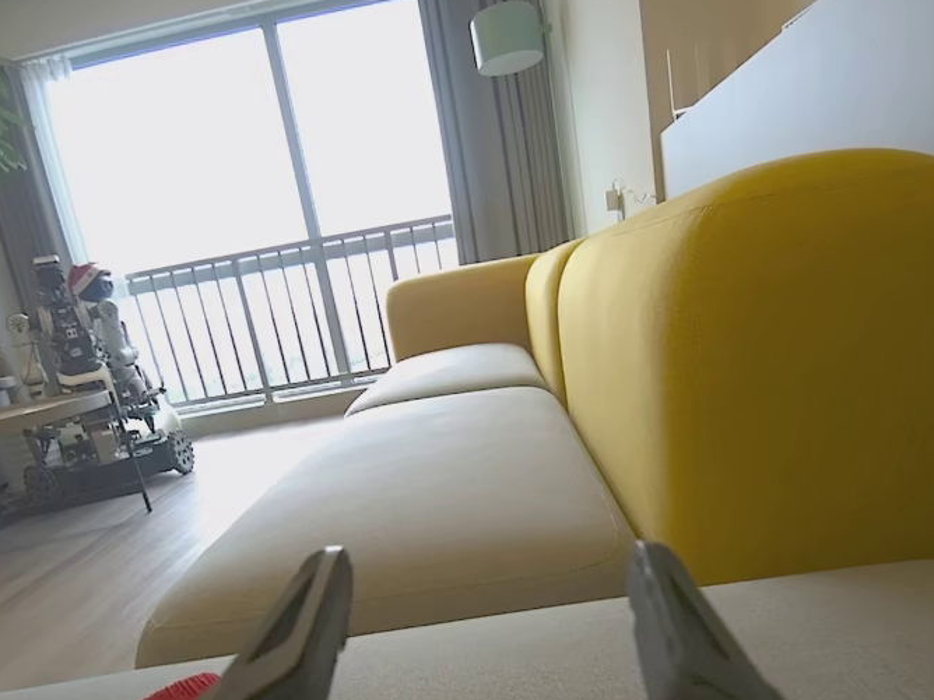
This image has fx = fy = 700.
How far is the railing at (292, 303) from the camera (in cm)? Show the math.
Physical span ~ 79.5 cm
Endpoints: (282, 246), (310, 393)
Apparent span = sqrt((310 - 282)**2 + (393 - 246)**2) = 150 px
Depth = focal length * physical span / apparent span = 700 * 79.5 / 150 = 371.0 cm
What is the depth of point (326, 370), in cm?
384.4
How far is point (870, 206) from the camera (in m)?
0.54
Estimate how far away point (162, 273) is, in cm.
372.6
